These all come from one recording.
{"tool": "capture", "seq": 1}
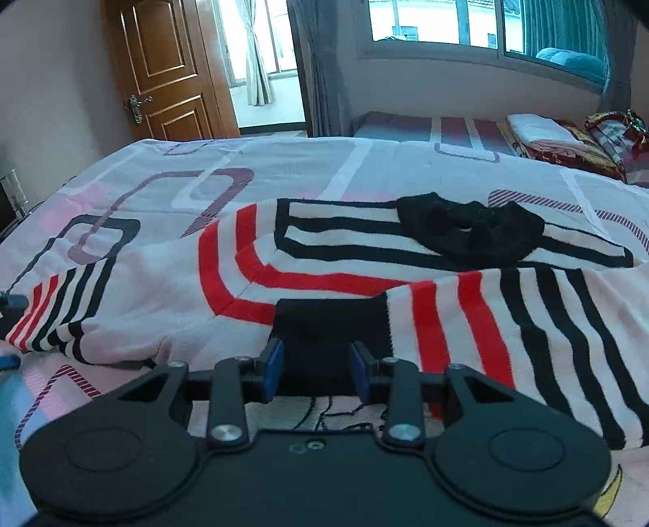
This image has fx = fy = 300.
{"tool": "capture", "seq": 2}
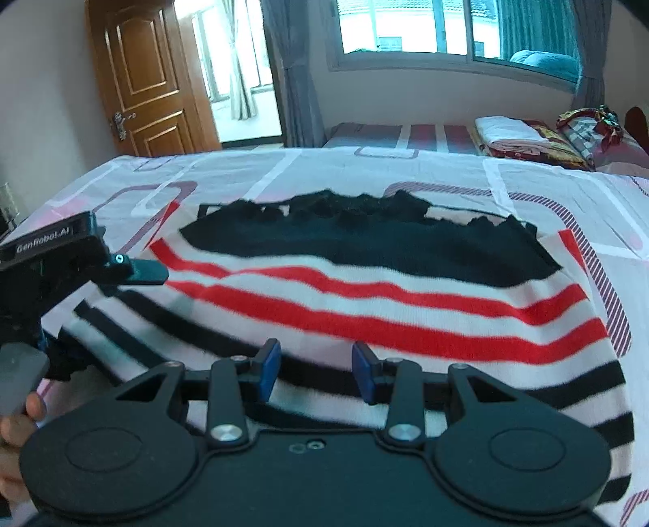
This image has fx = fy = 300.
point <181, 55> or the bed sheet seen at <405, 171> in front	The bed sheet seen at <405, 171>.
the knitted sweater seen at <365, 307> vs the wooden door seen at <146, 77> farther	The wooden door.
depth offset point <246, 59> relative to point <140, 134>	141.8 cm.
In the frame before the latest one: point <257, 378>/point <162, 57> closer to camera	Point <257, 378>.
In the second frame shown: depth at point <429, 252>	23.9 cm.
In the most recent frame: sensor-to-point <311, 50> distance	149.9 cm.
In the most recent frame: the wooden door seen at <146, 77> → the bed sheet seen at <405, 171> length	209.2 cm.
